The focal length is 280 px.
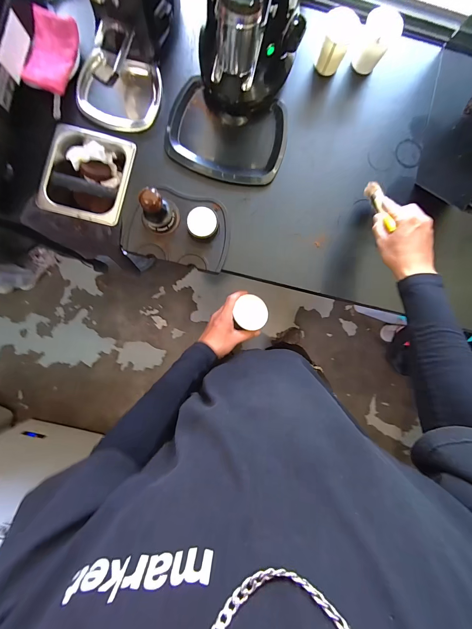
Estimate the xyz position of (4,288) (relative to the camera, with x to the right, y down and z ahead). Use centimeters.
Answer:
(-115.3, -12.8, 137.0)

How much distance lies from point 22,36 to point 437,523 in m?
0.912

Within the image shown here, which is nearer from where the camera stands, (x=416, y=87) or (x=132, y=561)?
(x=132, y=561)

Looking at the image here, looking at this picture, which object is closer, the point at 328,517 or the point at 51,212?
the point at 328,517

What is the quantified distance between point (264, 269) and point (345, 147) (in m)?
0.319

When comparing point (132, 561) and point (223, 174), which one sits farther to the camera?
point (223, 174)

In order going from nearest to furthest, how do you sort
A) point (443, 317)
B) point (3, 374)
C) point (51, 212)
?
1. point (443, 317)
2. point (51, 212)
3. point (3, 374)

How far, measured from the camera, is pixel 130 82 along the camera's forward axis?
641mm

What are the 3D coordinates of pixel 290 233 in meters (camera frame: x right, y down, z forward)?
(0.117, -0.174, 0.591)

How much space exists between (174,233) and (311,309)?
1112 mm

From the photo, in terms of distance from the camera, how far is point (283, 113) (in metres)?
0.583

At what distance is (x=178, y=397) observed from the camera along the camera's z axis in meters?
0.470

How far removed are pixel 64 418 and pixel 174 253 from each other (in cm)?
127.3

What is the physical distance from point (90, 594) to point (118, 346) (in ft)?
4.574

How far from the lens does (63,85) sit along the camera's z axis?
53.5 cm

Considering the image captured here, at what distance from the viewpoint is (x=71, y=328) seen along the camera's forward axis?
56.87 inches

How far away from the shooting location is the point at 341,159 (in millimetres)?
588

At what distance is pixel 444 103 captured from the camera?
23.30 inches

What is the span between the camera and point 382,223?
1.555 feet

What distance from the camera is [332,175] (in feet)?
1.911

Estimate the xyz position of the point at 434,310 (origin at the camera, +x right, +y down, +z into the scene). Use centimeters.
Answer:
(28.0, -0.6, 38.8)

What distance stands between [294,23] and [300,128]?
16.4cm

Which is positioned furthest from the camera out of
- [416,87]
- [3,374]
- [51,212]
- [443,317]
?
[3,374]
